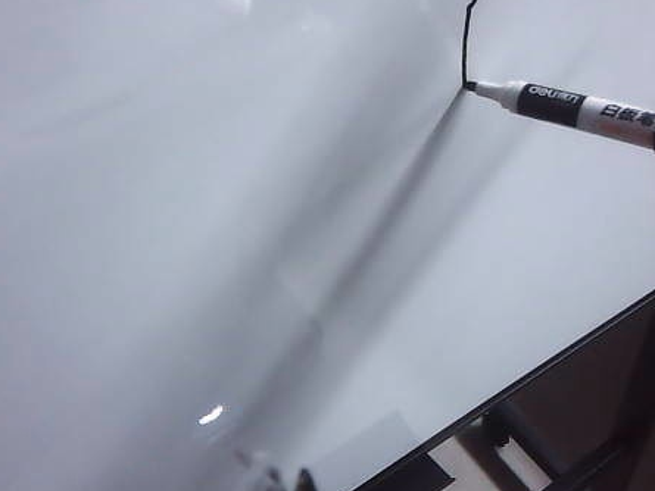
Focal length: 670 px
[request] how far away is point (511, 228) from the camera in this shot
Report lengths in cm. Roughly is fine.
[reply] 42 centimeters, roughly.
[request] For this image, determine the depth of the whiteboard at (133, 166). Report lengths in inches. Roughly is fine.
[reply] The camera is 10 inches from the whiteboard at (133, 166).
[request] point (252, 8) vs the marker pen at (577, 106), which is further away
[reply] The marker pen at (577, 106) is further away.
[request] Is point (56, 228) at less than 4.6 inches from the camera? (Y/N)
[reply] N
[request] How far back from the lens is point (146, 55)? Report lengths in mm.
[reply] About 226 millimeters.
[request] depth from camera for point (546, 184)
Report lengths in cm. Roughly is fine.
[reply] The depth is 41 centimeters.
